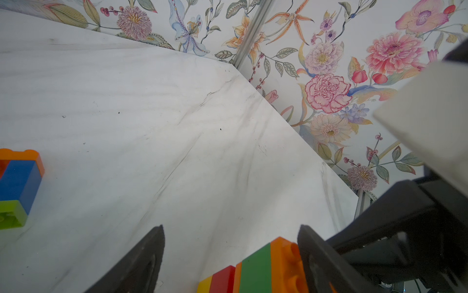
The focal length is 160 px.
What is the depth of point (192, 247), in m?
0.21
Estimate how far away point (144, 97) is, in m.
0.34
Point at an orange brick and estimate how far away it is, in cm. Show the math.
Pixel: (288, 276)
Endpoints: (271, 265), (302, 264)
Size in pixels = sqrt((302 - 271)^2 + (265 - 264)^2) = 31 px
True size: about 1.7 cm
Depth = focal length * true size / size in pixels = 160 * 1.7 / 31 = 8.8 cm
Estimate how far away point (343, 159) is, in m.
0.61
